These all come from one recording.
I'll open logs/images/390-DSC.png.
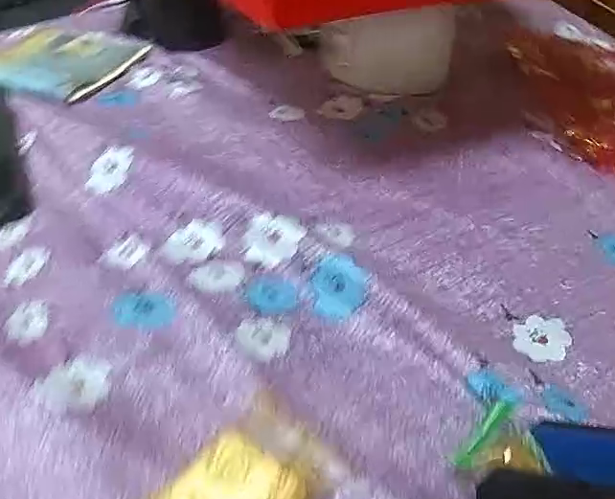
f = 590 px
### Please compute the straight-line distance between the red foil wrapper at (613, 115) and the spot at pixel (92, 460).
Approximately 14.7 inches.

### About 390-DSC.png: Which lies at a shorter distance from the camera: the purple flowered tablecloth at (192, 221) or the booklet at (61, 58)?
The purple flowered tablecloth.

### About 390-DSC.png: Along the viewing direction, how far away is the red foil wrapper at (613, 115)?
Approximately 14.0 inches.

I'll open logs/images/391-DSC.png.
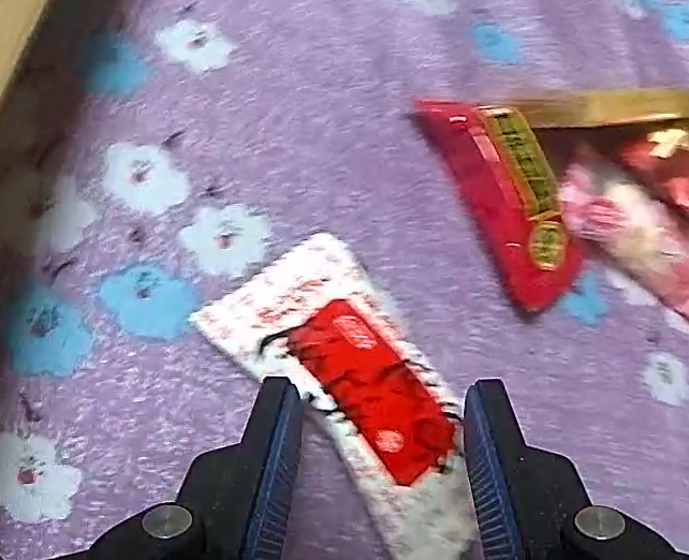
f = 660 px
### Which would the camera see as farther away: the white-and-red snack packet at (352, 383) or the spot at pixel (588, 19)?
The spot at pixel (588, 19).

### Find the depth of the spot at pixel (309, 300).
Approximately 5.8 inches.

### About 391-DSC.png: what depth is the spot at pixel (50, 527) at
Approximately 4.5 inches.

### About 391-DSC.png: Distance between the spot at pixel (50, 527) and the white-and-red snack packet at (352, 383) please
Approximately 2.7 inches.

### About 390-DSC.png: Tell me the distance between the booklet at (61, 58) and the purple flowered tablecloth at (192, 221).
Approximately 8.7 inches.

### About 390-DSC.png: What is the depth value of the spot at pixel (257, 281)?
Approximately 9.0 inches.

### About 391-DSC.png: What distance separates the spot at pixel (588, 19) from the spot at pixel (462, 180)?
Approximately 4.9 inches.

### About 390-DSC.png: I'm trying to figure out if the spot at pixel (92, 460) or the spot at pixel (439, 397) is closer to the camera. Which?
The spot at pixel (92, 460).

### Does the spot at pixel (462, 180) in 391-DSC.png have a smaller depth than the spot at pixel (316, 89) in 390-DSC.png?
Yes.

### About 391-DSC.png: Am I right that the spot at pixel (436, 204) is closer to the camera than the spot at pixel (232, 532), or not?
No.

